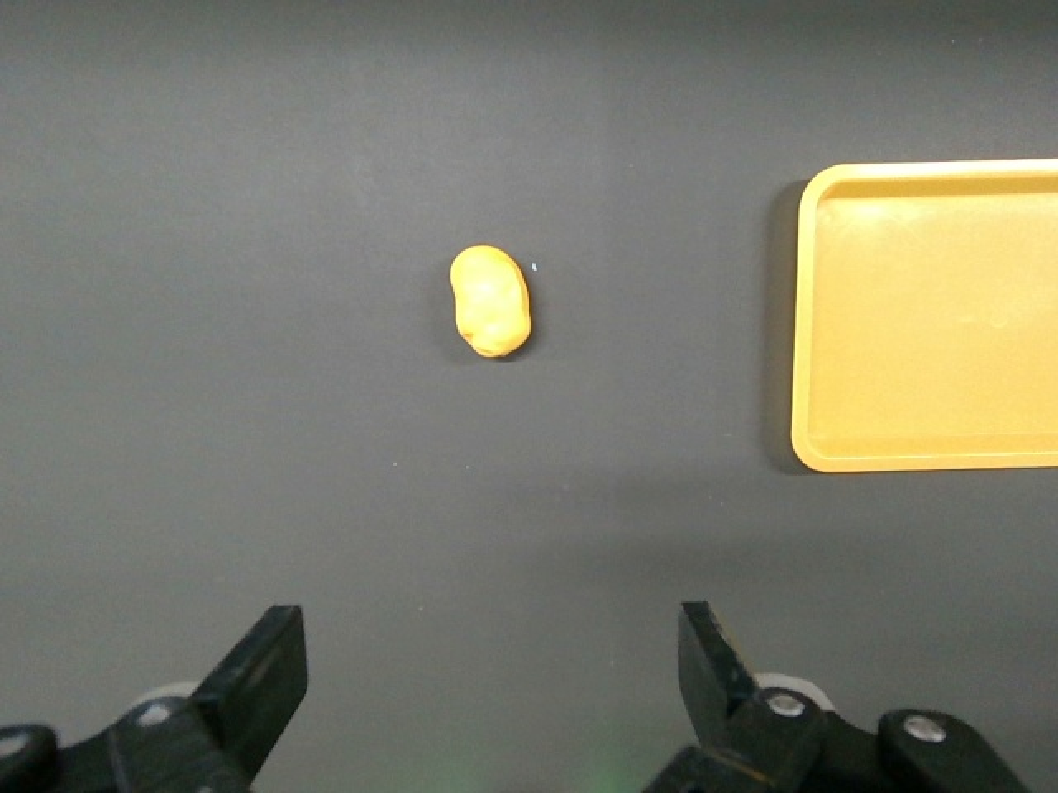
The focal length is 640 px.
> Width of the potato greater than 100 millimeters? (yes/no)
no
> How far does the tray seen at x=928, y=329 sit from the potato seen at x=490, y=289? No need to be exact.
392 millimeters
> Please report the distance between the lens and the tray. No need to be exact.
569 millimeters
> The potato: how long? No need to be exact.
91 millimeters
